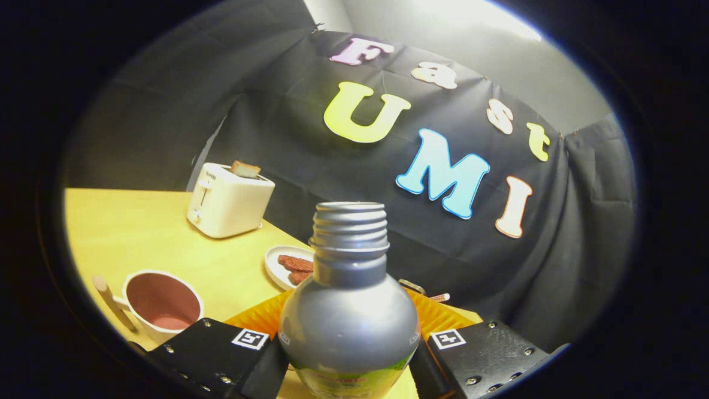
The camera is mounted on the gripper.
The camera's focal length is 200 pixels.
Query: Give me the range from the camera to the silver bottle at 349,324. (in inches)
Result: 2.4
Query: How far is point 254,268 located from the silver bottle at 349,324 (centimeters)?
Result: 33.7
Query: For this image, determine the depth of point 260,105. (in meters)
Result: 0.741
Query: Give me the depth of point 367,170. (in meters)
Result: 0.677
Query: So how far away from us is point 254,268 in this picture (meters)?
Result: 0.321
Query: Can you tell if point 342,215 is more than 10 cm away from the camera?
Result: No.
